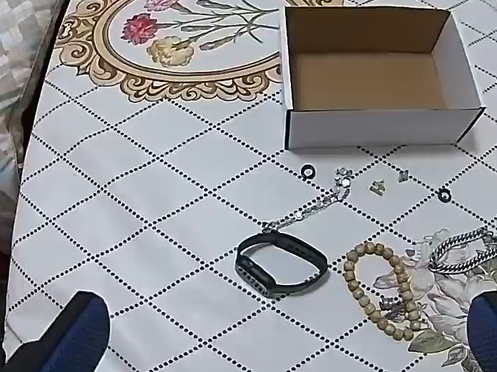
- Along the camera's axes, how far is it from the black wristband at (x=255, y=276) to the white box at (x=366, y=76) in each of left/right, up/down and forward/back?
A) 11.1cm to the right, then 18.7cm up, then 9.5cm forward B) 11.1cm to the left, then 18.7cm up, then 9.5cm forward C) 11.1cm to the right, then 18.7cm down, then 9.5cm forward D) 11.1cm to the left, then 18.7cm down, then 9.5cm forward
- A
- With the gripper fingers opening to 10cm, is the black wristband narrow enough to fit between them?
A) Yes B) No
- A
